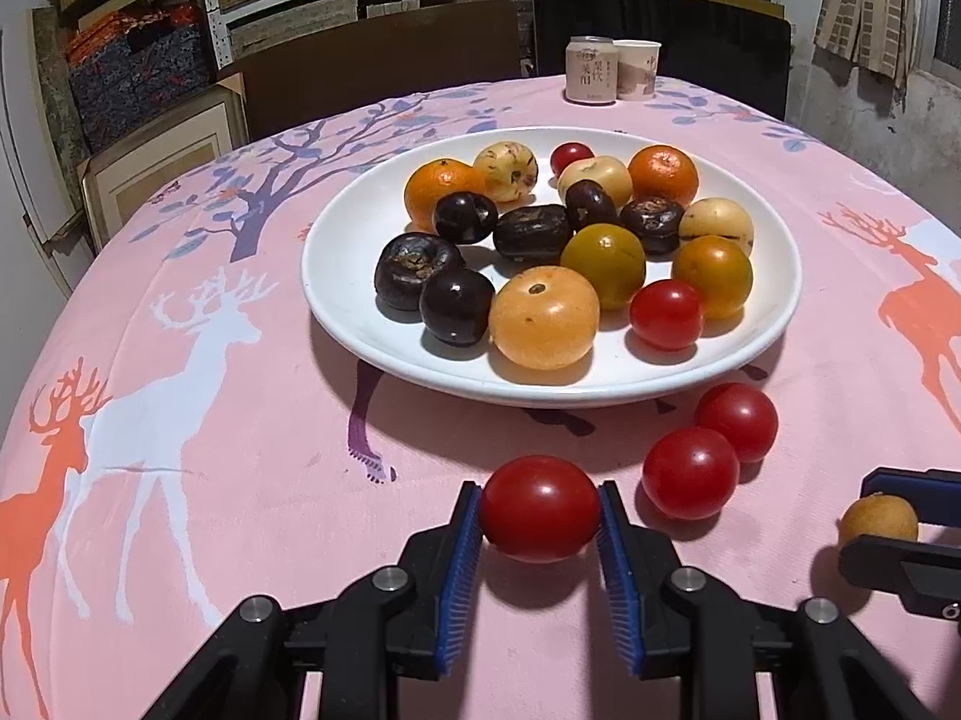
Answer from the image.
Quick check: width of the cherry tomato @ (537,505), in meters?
0.03 m or so.
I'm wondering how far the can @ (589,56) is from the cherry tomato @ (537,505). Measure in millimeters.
537 mm or so.
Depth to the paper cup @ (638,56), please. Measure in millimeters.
Estimated at 446 mm.
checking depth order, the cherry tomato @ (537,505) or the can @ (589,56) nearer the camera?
The cherry tomato is closest.
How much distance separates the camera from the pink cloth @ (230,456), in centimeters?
The pink cloth @ (230,456) sits about 16 cm away.
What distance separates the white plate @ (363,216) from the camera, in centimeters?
The depth is 24 cm.
